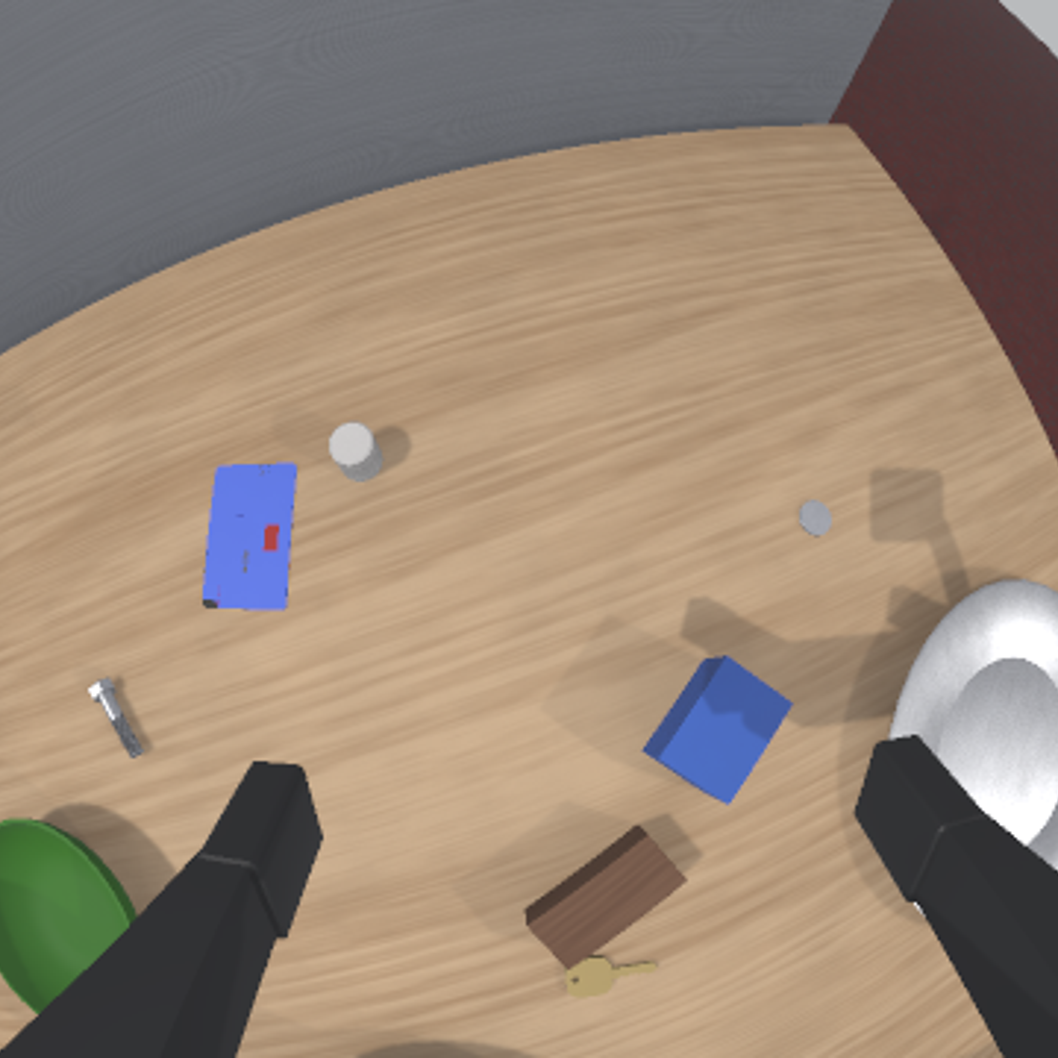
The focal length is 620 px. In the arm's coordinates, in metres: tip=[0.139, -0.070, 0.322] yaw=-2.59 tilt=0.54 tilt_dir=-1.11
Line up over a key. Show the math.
Key: at (601, 974)
Where the gripper would land: (537, 727)
Error right in the image ≈ 0.031 m
Error up in the image ≈ -0.145 m
Image right, in the arm's axes = (cos(yaw), sin(yaw)) = (cos(-2.59), sin(-2.59)) = (-0.852, -0.524)
Image up, in the arm's axes = (-sin(yaw), cos(yaw)) = (0.524, -0.852)
Move = error right × image right + error up × image up = 0.031 × (-0.852, -0.524) + (-0.145) × (0.524, -0.852) = (-0.102, 0.107) m
New position = tip + move = (0.139, -0.070) + (-0.102, 0.107) = (0.037, 0.037) m
Length of the move = √((-0.102)² + 0.107²) = 0.148 m
Lined up to begin with (within 0.02 m)? 0.148 ≥ 0.02, so no
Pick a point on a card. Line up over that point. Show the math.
Card: at (251, 536)
Where the gripper would land: (537, 727)
Error right in the image ≈ -0.162 m
Error up in the image ≈ 0.105 m
Image right, in the arm's axes = (cos(yaw), sin(yaw)) = (cos(-2.59), sin(-2.59)) = (-0.852, -0.524)
Image up, in the arm's axes = (-sin(yaw), cos(yaw)) = (0.524, -0.852)
Move = error right × image right + error up × image up = -0.162 × (-0.852, -0.524) + 0.105 × (0.524, -0.852) = (0.193, -0.005) m
New position = tip + move = (0.139, -0.070) + (0.193, -0.005) = (0.332, -0.075) m
Length of the move = √(0.193² + (-0.005)²) = 0.193 m
Lined up to begin with (within 0.02 m)? 0.193 ≥ 0.02, so no
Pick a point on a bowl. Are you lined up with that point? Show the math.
Bowl: at (42, 906)
Where the gripper would land: (537, 727)
Error right in the image ≈ -0.325 m
Error up in the image ≈ -0.143 m
Image right, in the arm's axes = (cos(yaw), sin(yaw)) = (cos(-2.59), sin(-2.59)) = (-0.852, -0.524)
Image up, in the arm's axes = (-sin(yaw), cos(yaw)) = (0.524, -0.852)
Move = error right × image right + error up × image up = -0.325 × (-0.852, -0.524) + (-0.143) × (0.524, -0.852) = (0.202, 0.292) m
New position = tip + move = (0.139, -0.070) + (0.202, 0.292) = (0.341, 0.222) m
Length of the move = √(0.202² + 0.292²) = 0.355 m
Lined up (within 0.02 m)? 0.355 ≥ 0.02, so no
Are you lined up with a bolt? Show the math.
Bolt: at (116, 715)
Where the gripper would land: (537, 727)
Error right in the image ≈ -0.243 m
Error up in the image ≈ -0.004 m
Image right, in the arm's axes = (cos(yaw), sin(yaw)) = (cos(-2.59), sin(-2.59)) = (-0.852, -0.524)
Image up, in the arm's axes = (-sin(yaw), cos(yaw)) = (0.524, -0.852)
Move = error right × image right + error up × image up = -0.243 × (-0.852, -0.524) + (-0.004) × (0.524, -0.852) = (0.205, 0.131) m
New position = tip + move = (0.139, -0.070) + (0.205, 0.131) = (0.344, 0.061) m
Length of the move = √(0.205² + 0.131²) = 0.243 m
Lined up (within 0.02 m)? 0.243 ≥ 0.02, so no
